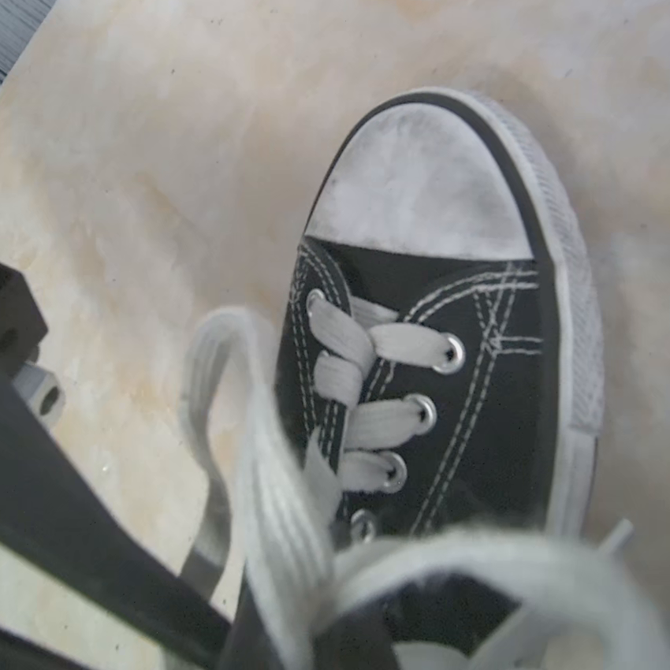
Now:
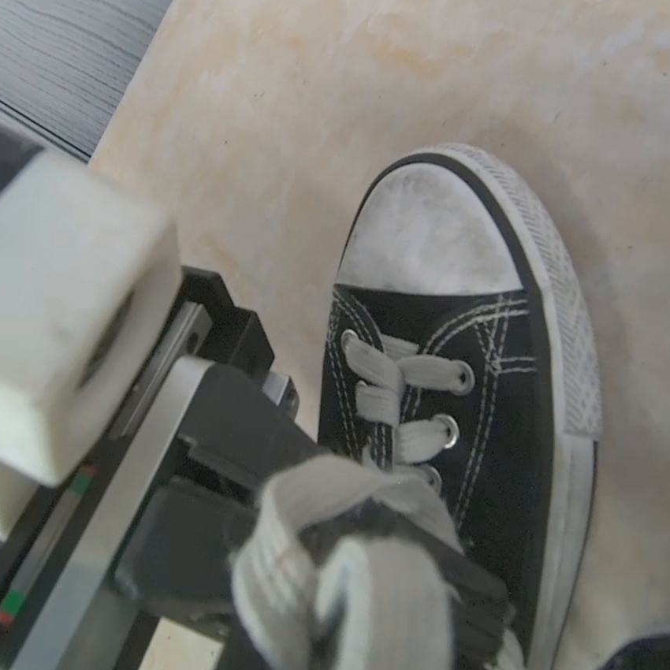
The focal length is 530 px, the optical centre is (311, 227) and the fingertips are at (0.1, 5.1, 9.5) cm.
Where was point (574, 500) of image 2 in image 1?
[572, 503]
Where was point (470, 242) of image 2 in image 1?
[475, 199]
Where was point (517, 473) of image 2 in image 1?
[506, 471]
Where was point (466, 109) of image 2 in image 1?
[461, 56]
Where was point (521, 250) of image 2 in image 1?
[534, 214]
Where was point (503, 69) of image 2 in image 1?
[508, 17]
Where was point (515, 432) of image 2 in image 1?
[510, 422]
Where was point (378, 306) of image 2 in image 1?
[354, 264]
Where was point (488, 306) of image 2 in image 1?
[492, 274]
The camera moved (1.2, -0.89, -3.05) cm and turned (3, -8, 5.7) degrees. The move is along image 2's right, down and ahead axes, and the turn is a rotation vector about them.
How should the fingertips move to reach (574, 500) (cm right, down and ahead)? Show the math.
Match in image 1: (572, 503)
Lens distortion: small
With the camera's turn undone = (572, 503) rotated by (-3, 8, -5.7) degrees = (713, 532)
Parallax in x = 713 - 574 = 139 px
Pixels from centre = 713 - 311 = 402 px
Depth = (focal length * move right - pixels from centre * move ahead) / parallax = (530 * 1.2 - 402 * (-3.05)) / 139 = (636 - (-1226.1)) / 139 = 1862.1 / 139 = 13.4 cm
Right of the camera ~ 6.7 cm
Down from the camera ~ 6.4 cm
Offset = (right, down, depth) - fingertips = (6.7, 6.4, 13.4) - (0.1, 5.1, 9.5) = (6.6, 1.3, 3.9) cm
Between the fingers? no
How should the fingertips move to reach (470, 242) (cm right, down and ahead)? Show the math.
Match in image 1: (475, 199)
Lens distortion: small
With the camera's turn undone = (475, 199) rotated by (-3, 8, -5.7) degrees = (557, 205)
Parallax in x = 557 - 470 = 87 px
Pixels from centre = 557 - 311 = 246 px
Depth = (focal length * move right - pixels from centre * move ahead) / parallax = (530 * 1.2 - 246 * (-3.05)) / 87 = (636 - (-750.3)) / 87 = 1386.3 / 87 = 15.9 cm
Right of the camera = (x - centre x) * depth / focal length = (470 - 311) * 15.9 / 530 = 4.8 cm
Down from the camera = (y - centre y) * depth / focal length = (242 - 227) * 15.9 / 530 = 0.5 cm
Offset = (right, down, depth) - fingertips = (4.8, 0.5, 15.9) - (0.1, 5.1, 9.5) = (4.7, -4.6, 6.4) cm
Between the fingers? no
